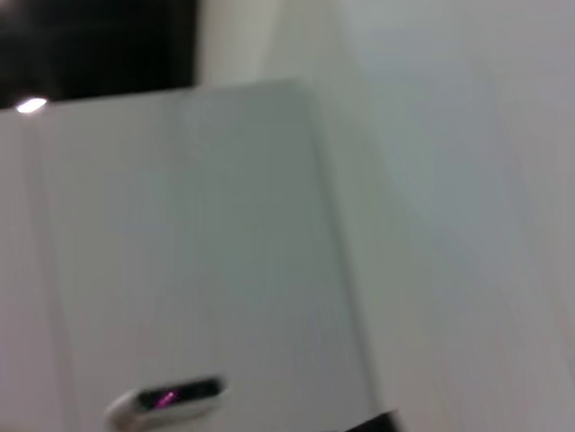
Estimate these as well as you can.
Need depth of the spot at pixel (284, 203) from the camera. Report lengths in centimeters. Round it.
around 151 cm
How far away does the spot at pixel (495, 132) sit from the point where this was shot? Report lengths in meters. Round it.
around 0.78 m
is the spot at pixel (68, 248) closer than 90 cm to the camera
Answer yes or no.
no
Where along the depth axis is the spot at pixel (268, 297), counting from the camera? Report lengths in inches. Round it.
around 57 in
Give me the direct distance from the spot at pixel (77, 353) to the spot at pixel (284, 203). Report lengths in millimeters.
around 606 mm
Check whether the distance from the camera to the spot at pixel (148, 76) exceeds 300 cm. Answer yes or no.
yes
